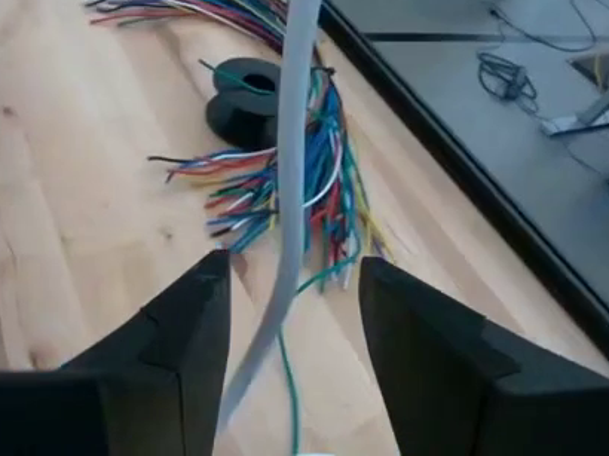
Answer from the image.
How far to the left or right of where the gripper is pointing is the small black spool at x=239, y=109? Left by 20mm.
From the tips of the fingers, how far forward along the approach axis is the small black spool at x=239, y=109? 227mm.
